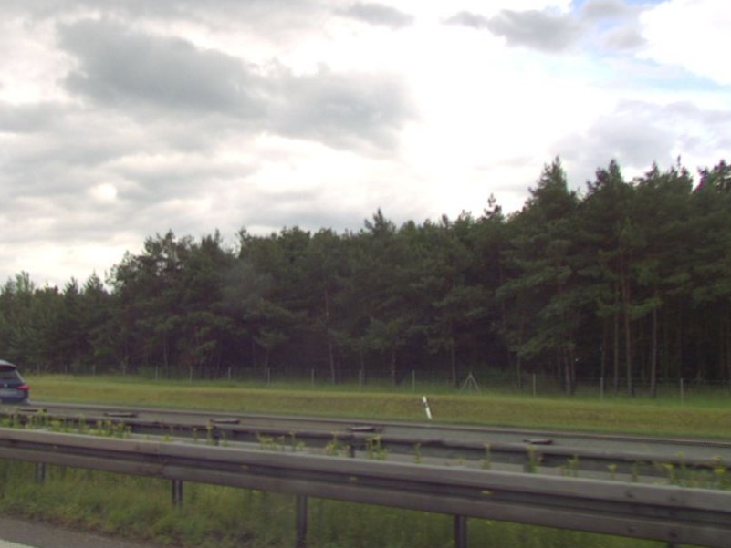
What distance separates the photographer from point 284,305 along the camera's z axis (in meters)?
62.6

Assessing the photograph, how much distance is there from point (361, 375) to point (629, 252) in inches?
955

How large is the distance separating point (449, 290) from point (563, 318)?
24.5 feet

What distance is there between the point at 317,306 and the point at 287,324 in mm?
4265

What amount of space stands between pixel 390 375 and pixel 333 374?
7764 mm

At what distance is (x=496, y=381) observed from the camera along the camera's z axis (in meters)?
59.1

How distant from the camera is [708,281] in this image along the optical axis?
50202 millimetres

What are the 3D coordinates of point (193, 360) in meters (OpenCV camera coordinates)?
(-12.50, 6.11, 65.01)

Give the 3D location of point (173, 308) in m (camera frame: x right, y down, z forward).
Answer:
(-14.60, 2.51, 68.08)

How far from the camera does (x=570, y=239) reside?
5369 centimetres

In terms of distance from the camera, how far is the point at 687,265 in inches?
2021

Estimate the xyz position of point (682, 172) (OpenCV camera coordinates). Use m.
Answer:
(18.55, -5.74, 59.85)

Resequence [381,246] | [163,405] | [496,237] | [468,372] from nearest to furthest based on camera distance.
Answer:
[163,405]
[381,246]
[468,372]
[496,237]

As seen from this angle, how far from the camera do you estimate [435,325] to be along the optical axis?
179 ft

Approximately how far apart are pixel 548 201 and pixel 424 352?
39.8ft

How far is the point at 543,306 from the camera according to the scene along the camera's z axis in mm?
56840

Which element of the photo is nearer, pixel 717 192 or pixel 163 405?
pixel 163 405

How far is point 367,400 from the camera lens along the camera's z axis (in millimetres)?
44819

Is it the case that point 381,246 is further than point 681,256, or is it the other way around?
point 381,246

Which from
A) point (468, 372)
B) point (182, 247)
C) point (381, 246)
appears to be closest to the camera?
point (381, 246)

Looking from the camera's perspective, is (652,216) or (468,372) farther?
(468,372)

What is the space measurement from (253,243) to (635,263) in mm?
26513

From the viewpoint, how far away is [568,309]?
4990 centimetres
